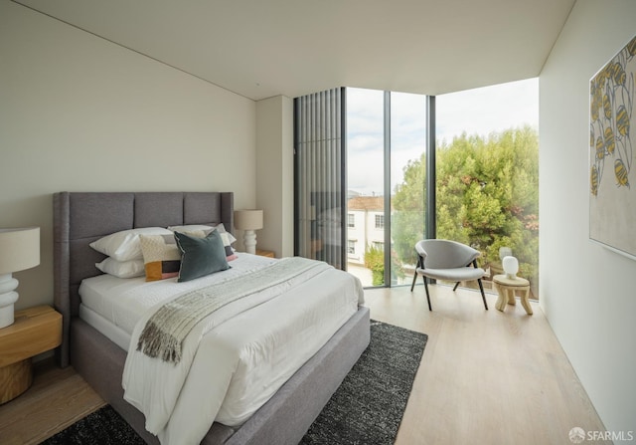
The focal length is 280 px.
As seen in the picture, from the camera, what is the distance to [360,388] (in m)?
1.92

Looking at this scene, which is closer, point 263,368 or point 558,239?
point 263,368

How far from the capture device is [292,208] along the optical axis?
4.13 m

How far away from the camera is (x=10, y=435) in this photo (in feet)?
5.10

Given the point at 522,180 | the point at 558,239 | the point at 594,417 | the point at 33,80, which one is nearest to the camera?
the point at 594,417

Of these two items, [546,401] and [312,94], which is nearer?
[546,401]

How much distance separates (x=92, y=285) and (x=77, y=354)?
19.6 inches

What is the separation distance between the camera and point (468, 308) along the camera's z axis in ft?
10.8

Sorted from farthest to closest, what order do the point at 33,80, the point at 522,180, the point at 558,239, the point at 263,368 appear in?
the point at 522,180
the point at 558,239
the point at 33,80
the point at 263,368

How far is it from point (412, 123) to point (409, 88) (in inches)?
20.8

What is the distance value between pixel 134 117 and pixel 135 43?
66 cm

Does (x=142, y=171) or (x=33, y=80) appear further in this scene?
(x=142, y=171)

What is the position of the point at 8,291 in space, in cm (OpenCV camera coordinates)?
(-199, 44, 179)

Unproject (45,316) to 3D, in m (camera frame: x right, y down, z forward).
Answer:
(-1.96, 0.67, 2.00)

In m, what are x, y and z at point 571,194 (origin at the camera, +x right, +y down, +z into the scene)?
(1.98, -0.22, 2.17)

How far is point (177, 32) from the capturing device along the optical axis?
2414mm

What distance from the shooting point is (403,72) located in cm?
311

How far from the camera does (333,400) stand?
70.9 inches

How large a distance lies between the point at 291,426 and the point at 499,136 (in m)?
3.84

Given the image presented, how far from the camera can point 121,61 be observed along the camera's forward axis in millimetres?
2615

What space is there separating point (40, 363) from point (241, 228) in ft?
6.86

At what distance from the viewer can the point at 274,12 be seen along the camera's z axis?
215 cm

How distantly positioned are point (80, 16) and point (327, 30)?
6.43 feet
